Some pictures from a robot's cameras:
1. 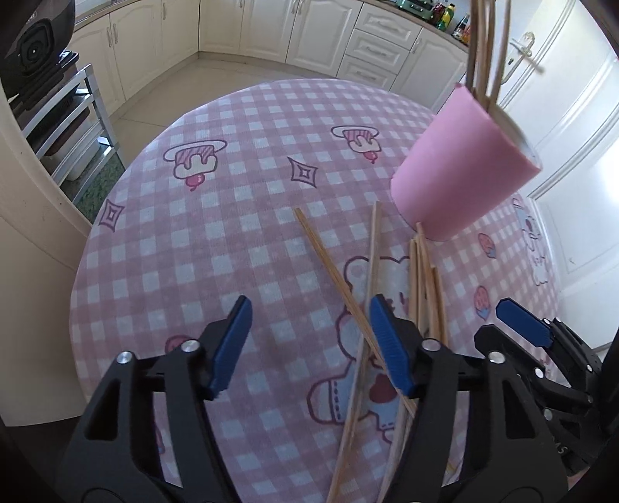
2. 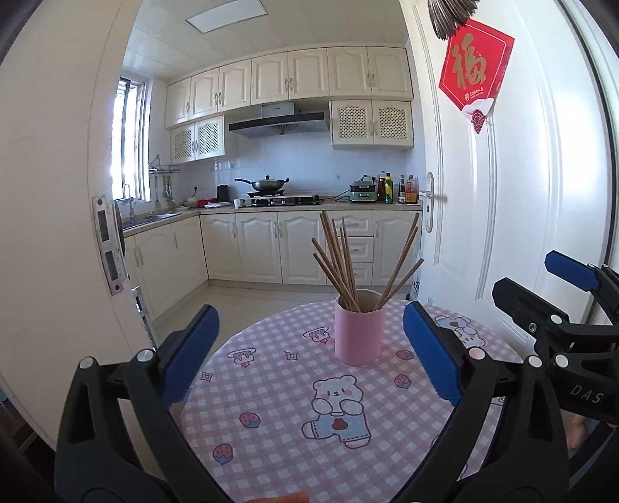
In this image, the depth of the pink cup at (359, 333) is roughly 33.7 centimetres.
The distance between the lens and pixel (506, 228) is 46.4 centimetres.
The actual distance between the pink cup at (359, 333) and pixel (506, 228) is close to 47.8 centimetres.
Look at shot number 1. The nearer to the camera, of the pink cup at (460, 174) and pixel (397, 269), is the pink cup at (460, 174).
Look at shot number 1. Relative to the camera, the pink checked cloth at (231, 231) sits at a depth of 14.8 centimetres.
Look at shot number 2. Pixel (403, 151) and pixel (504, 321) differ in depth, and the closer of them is pixel (504, 321).
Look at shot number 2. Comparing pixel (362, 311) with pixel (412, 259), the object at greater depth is pixel (412, 259).
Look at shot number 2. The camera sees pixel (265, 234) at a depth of 209.0 centimetres.
